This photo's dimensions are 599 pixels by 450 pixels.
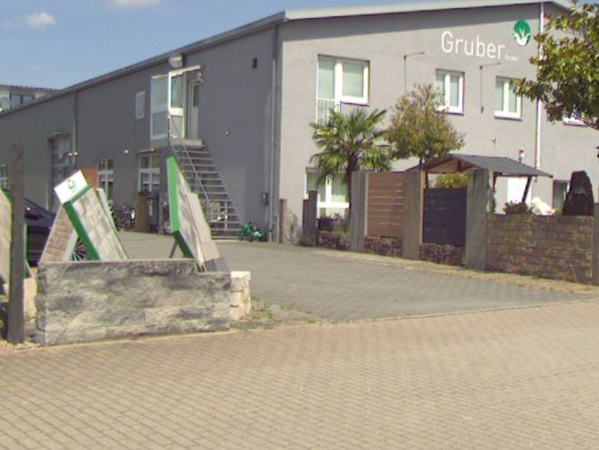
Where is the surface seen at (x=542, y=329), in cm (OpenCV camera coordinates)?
(269, 111, 1011)

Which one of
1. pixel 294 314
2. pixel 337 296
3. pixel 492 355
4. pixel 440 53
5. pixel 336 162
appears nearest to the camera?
pixel 492 355

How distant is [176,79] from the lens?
30267 mm

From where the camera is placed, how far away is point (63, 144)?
4377 centimetres

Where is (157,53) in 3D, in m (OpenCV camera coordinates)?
(-5.10, -5.92, 32.25)

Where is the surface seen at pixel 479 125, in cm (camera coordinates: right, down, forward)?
(561, -302, 2850)

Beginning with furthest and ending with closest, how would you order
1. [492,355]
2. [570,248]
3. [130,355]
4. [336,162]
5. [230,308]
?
[336,162], [570,248], [230,308], [492,355], [130,355]

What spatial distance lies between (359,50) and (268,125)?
342 cm

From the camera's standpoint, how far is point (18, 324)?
8.80m

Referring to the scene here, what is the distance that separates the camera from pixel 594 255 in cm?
1575

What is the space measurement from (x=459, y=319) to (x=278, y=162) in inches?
584

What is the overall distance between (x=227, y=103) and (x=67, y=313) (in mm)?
20342

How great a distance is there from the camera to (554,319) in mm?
11058

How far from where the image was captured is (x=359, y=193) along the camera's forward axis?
2169cm

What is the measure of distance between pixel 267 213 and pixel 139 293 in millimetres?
17215

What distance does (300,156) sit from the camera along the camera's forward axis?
2520cm

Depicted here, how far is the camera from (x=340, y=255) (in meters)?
19.9

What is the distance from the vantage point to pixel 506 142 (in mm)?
29133

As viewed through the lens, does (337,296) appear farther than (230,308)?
Yes

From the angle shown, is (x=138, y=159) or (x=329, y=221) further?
(x=138, y=159)

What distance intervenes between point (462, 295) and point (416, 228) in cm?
682

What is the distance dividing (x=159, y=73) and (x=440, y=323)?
70.3 feet

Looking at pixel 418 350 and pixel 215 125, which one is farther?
pixel 215 125
